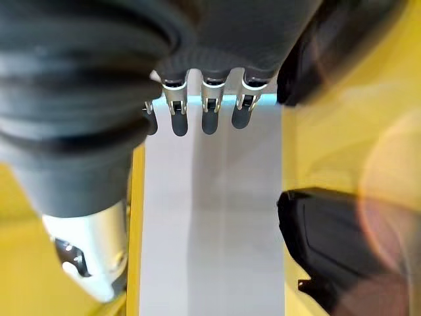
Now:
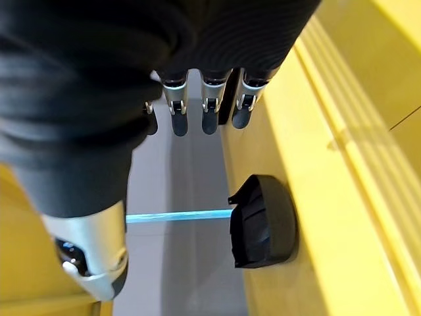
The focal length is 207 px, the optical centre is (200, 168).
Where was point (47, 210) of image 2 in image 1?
on the gripper
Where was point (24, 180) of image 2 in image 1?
on the gripper
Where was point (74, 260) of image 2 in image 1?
on the gripper
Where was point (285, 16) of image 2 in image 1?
on the gripper
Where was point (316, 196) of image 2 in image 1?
out of view
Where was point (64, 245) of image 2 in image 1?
on the gripper
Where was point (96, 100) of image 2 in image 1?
on the gripper
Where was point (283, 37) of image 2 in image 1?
on the gripper
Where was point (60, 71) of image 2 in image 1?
on the gripper
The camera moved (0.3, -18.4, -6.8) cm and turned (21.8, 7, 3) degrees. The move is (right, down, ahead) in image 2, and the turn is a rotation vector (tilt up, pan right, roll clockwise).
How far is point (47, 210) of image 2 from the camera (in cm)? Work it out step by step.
Match in image 1: it moves with the camera, so can't triangulate
Depth ~ 7.0 cm
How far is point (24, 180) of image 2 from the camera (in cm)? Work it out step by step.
Match in image 1: it moves with the camera, so can't triangulate
Depth ~ 6.2 cm
